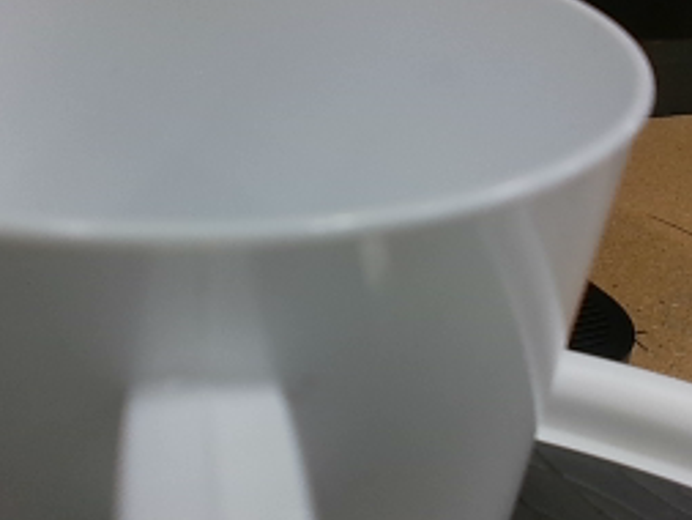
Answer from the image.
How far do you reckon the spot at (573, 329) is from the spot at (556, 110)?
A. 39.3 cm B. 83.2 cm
A.
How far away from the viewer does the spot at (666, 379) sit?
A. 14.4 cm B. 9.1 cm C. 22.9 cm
A.
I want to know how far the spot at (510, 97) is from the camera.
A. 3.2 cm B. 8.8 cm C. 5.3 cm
B.
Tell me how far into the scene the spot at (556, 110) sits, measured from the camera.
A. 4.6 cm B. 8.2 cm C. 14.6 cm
B.
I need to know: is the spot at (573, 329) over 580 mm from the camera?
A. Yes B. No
B.
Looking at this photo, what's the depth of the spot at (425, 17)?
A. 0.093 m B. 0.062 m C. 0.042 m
A.
